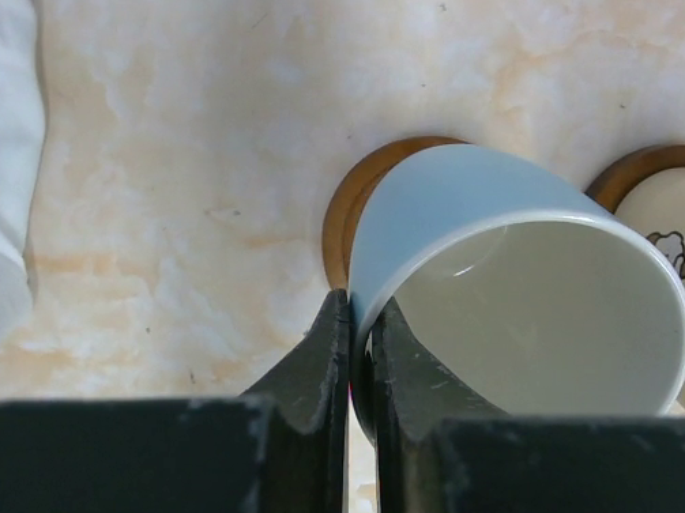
Which is closer to where the photo was taken from, pixel [290, 241] or pixel [441, 327]?
pixel [441, 327]

What depth does the camera see pixel [214, 232] at?
roughly 27.0cm

How far from the camera would you say pixel [553, 143] is?
roughly 27.3cm

Pixel [38, 222]: more than 20cm from the lens or not? Write 1 for yes and 0 for no.
1

